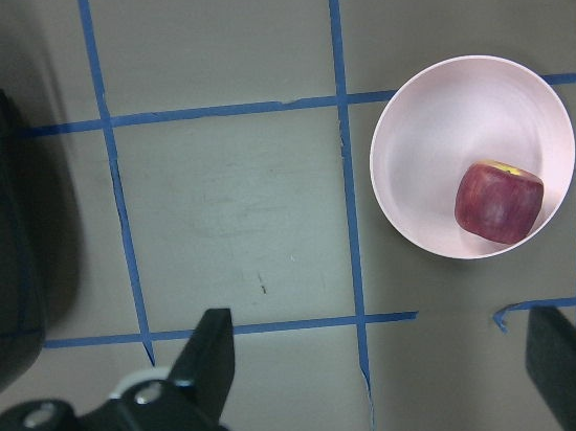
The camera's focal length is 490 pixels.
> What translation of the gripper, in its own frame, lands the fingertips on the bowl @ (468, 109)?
Right by 10.3 centimetres; up by 6.0 centimetres; forward by 34.4 centimetres
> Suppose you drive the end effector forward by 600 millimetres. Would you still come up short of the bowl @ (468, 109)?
Nope
